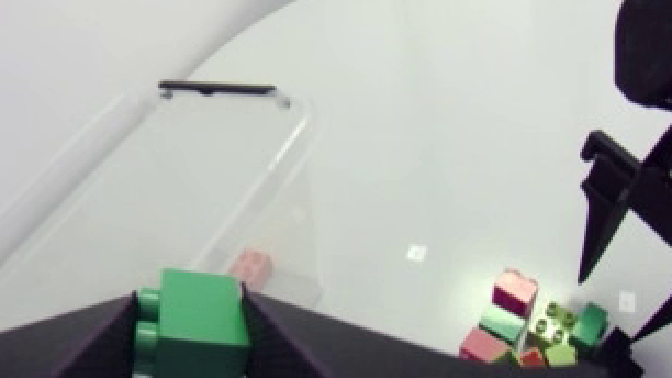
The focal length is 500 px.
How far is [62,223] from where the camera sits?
339 millimetres

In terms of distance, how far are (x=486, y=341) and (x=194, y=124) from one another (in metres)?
0.273

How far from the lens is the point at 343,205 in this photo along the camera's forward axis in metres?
0.493

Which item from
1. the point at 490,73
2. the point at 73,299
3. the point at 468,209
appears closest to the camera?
the point at 73,299

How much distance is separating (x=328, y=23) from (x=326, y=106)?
24.6cm

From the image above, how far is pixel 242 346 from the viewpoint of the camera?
0.300ft

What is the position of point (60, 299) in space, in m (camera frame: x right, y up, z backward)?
(-0.212, -0.091, -0.341)

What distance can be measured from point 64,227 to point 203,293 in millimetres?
298

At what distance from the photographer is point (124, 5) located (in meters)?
0.649

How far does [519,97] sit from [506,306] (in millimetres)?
293

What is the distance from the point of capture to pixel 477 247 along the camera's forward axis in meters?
0.426

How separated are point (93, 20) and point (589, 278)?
670mm

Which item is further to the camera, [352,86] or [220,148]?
[352,86]

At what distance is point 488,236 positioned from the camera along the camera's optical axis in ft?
1.421

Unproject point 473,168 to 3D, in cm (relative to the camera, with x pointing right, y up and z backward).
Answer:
(14.2, 2.0, -49.6)

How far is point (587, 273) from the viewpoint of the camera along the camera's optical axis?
345 mm

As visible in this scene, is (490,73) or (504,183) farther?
(490,73)

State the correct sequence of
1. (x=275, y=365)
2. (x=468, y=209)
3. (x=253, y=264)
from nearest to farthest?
(x=275, y=365) < (x=253, y=264) < (x=468, y=209)

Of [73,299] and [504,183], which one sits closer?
[73,299]

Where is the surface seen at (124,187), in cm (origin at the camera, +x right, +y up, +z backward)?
(-17.5, 0.0, -38.7)

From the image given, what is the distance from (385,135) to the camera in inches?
22.07

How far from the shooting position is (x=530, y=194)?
45.6 cm

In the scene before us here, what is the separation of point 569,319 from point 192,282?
0.321 meters
